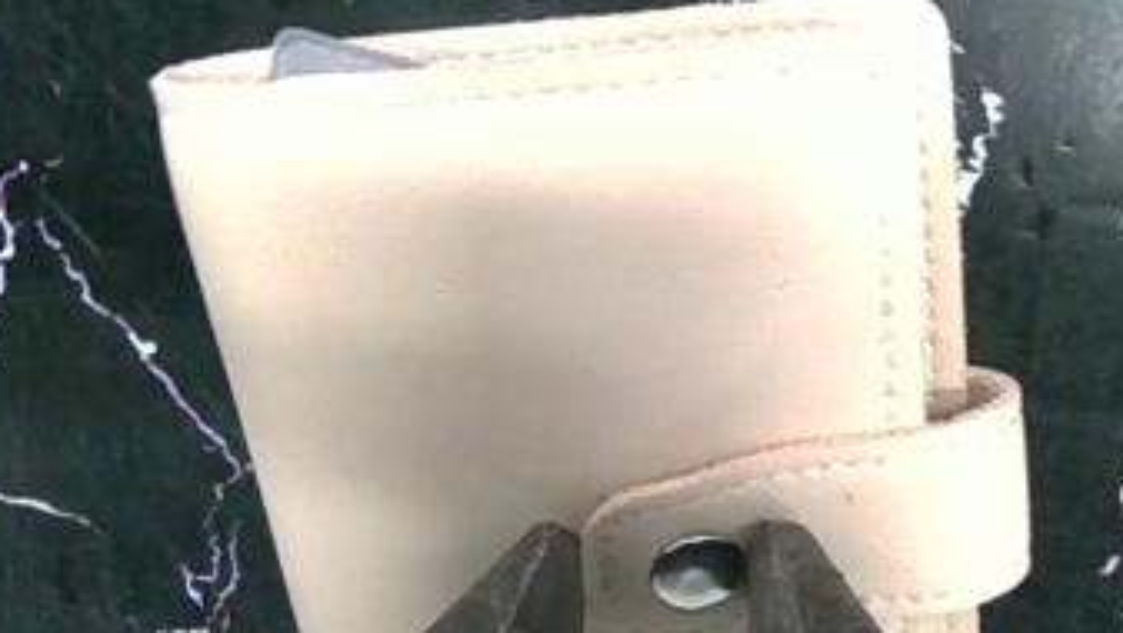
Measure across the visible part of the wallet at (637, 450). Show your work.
Real span ≈ 8.1 cm
Edges: (270, 524), (1005, 377)
Apparent span = √((1005 − 270)² + (524 − 377)²) = 750 px
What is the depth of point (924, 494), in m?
0.150
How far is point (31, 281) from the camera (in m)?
0.166
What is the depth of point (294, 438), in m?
0.152
